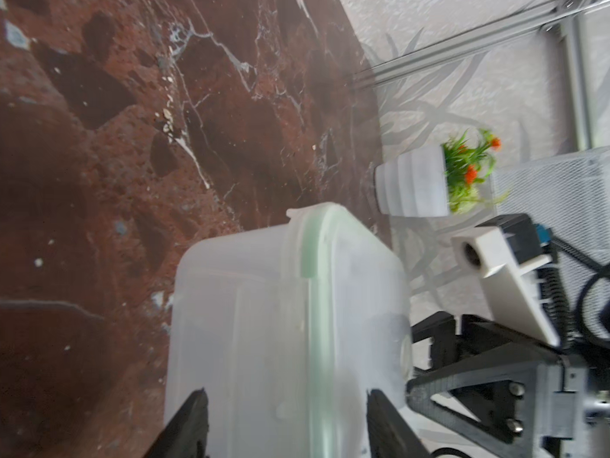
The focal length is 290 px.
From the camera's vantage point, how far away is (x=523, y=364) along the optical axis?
0.582 feet

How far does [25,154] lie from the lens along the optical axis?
3.20 inches

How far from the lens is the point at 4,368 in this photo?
0.072 meters

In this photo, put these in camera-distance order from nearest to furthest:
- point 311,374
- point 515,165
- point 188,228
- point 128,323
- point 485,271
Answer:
point 311,374 → point 128,323 → point 188,228 → point 485,271 → point 515,165

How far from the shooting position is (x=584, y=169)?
592 millimetres

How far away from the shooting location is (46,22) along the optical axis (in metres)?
0.090

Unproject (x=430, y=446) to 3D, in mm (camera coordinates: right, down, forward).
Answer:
(306, 500, 712)

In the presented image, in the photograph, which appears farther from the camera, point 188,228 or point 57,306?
point 188,228

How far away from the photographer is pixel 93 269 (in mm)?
95

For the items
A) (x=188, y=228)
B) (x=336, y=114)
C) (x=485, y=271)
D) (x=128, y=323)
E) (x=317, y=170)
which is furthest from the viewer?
(x=336, y=114)

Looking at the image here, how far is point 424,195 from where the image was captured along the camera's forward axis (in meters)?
0.523

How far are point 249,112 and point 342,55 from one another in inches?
11.85

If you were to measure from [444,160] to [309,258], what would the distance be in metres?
0.493

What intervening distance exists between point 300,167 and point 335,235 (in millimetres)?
167

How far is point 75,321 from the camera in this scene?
8.8 centimetres

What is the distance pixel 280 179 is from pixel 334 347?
0.509 feet

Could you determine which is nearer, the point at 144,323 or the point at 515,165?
the point at 144,323

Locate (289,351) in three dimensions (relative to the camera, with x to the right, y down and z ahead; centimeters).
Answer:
(-0.5, 3.4, 8.6)

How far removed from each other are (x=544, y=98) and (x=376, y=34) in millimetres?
363

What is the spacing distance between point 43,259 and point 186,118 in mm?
86

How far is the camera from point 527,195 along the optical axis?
63.3 cm

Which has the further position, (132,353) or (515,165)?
(515,165)

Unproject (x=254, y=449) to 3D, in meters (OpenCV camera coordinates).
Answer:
(-0.015, 0.061, 0.083)
